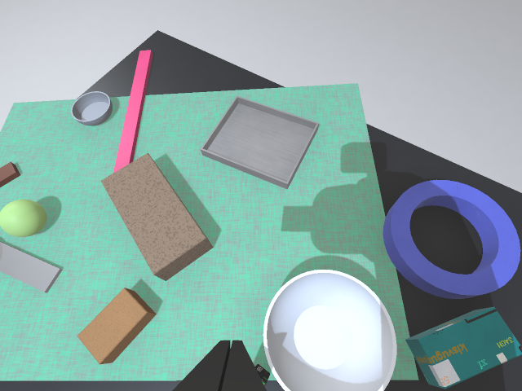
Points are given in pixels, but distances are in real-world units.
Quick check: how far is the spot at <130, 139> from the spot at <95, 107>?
86 mm
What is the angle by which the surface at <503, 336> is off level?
0 deg
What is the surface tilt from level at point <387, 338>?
78 deg
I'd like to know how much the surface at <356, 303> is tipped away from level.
53 deg
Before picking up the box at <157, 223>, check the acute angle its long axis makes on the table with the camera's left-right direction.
54 deg
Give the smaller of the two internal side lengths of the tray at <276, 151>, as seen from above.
86 mm
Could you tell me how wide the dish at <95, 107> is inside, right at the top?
47 mm
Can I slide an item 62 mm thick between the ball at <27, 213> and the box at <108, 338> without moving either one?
Yes
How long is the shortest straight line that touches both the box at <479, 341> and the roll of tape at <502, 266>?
11 mm
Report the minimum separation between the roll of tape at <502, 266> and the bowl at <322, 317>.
46 mm
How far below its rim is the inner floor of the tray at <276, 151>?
11 mm
